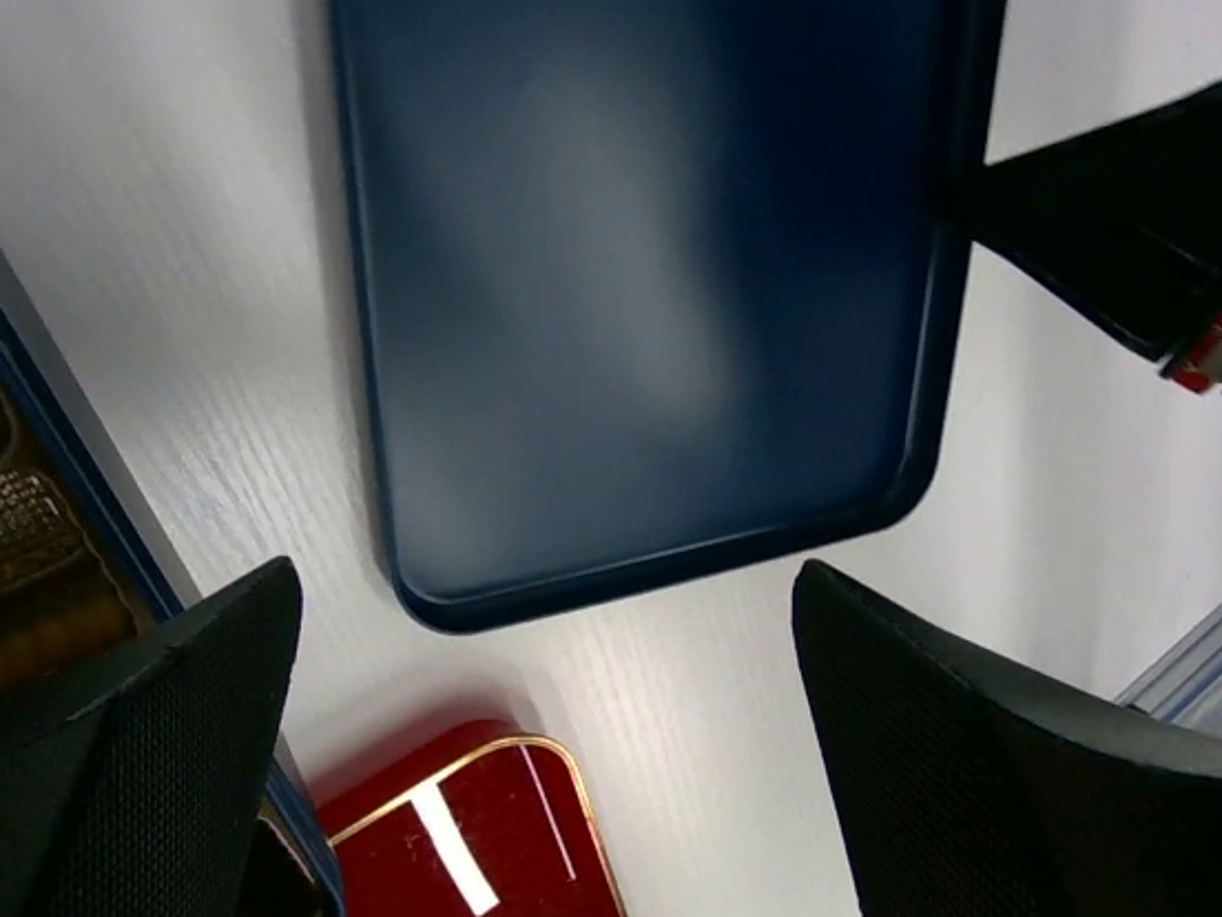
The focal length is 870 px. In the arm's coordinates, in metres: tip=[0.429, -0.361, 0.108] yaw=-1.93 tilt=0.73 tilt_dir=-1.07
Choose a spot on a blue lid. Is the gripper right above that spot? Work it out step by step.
Blue lid: at (663, 273)
Spot straight below the gripper: (377, 439)
Error right in the picture: about 0.084 m
Error up in the picture: about 0.036 m
Picture right, in the arm's axes = (cos(yaw), sin(yaw)) = (cos(-1.93), sin(-1.93)) = (-0.352, -0.936)
Picture up, in the arm's axes = (-sin(yaw), cos(yaw)) = (0.936, -0.352)
Move = error right * picture right + error up * picture up = 0.084 * (-0.352, -0.936) + 0.036 * (0.936, -0.352) = (0.004, -0.091) m
Target = tip + move = (0.429, -0.361) + (0.004, -0.091) = (0.433, -0.452) m
Distance to move = sqrt(0.004^2 + (-0.091)^2) = 0.091 m
Lined up (within 0.02 m)? 0.091 >= 0.02, so no
